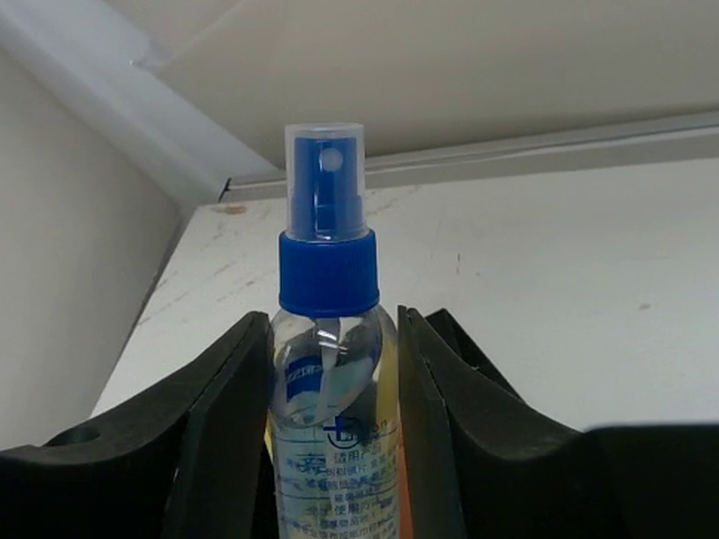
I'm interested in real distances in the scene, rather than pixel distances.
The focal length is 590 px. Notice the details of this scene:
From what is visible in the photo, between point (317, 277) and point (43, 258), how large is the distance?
485 millimetres

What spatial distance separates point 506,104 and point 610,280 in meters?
0.157

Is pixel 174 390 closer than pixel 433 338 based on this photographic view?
Yes

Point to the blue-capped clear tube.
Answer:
(328,273)

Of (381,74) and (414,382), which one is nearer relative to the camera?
(414,382)

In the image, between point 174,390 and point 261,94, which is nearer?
point 174,390

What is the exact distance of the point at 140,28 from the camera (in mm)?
483

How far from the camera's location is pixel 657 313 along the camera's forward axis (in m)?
0.288

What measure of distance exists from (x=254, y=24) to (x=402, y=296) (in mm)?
226

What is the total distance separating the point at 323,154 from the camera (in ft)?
0.395

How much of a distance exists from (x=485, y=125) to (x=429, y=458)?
0.381 m

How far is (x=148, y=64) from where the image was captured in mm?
521

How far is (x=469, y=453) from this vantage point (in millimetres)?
61

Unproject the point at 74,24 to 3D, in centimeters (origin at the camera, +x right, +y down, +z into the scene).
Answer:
(-26.5, -22.9, 53.2)

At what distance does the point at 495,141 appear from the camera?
42.5 cm

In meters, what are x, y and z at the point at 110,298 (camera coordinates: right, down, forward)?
(-0.247, 0.028, 0.579)

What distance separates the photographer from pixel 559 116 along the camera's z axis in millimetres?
398

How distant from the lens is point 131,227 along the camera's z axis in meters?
0.604
